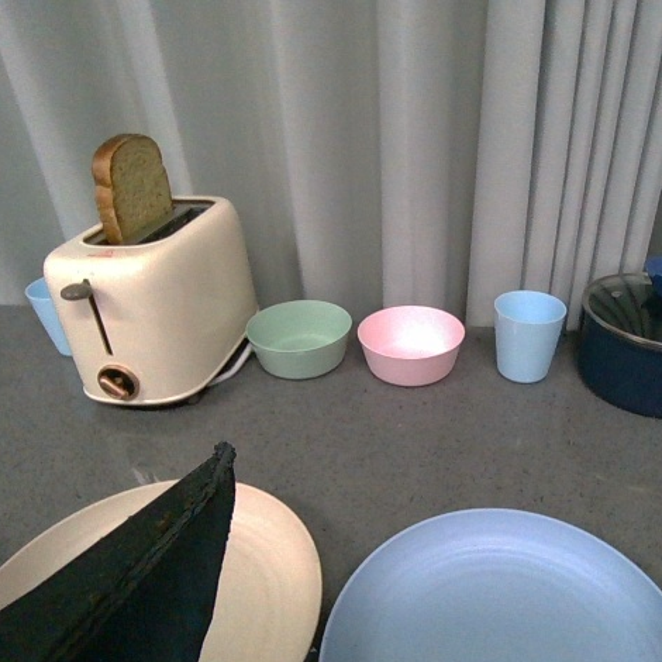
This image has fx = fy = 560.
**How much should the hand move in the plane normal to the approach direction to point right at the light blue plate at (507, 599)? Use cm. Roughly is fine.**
5 centimeters to the right; 27 centimeters down

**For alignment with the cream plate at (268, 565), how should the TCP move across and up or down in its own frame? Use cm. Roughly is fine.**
11 centimeters to the left; 26 centimeters down

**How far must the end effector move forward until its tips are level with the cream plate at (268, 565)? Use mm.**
189 millimeters

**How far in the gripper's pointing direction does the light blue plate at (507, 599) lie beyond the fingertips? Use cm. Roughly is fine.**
17 centimeters

